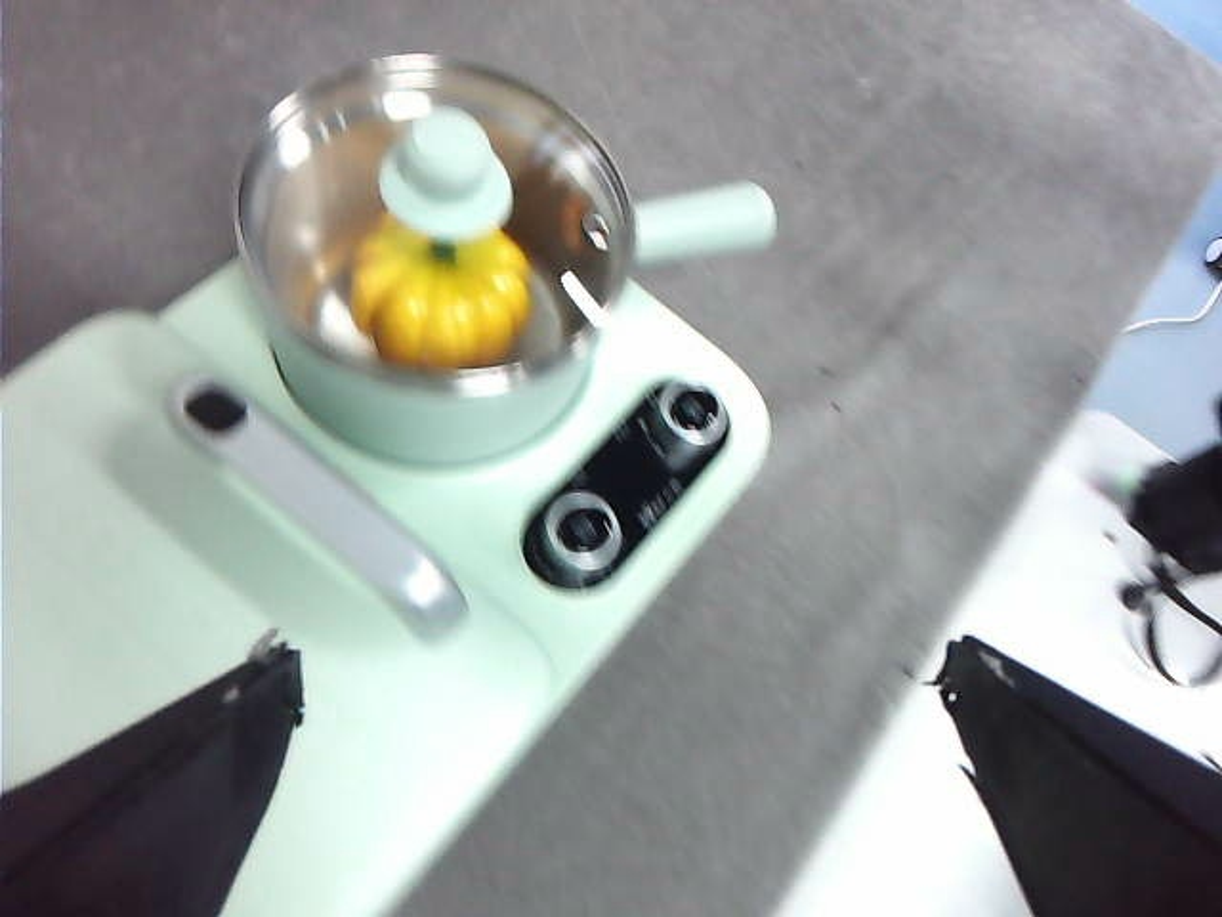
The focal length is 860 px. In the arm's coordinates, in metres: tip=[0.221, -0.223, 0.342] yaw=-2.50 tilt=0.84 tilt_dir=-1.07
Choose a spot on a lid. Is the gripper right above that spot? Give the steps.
Lid: at (327, 191)
Spot straight below the gripper: (523, 834)
Error right in the image ≈ -0.101 m
Error up in the image ≈ 0.236 m
Image right, in the arm's axes = (cos(yaw), sin(yaw)) = (cos(-2.50), sin(-2.50)) = (-0.801, -0.598)
Image up, in the arm's axes = (-sin(yaw), cos(yaw)) = (0.598, -0.801)
Move = error right · image right + error up · image up = -0.101 · (-0.801, -0.598) + 0.236 · (0.598, -0.801) = (0.222, -0.129) m
Target = tip + move = (0.221, -0.223) + (0.222, -0.129) = (0.443, -0.352) m
Distance to move = √(0.222² + (-0.129)²) = 0.257 m
Lined up (within 0.02 m)? 0.257 ≥ 0.02, so no
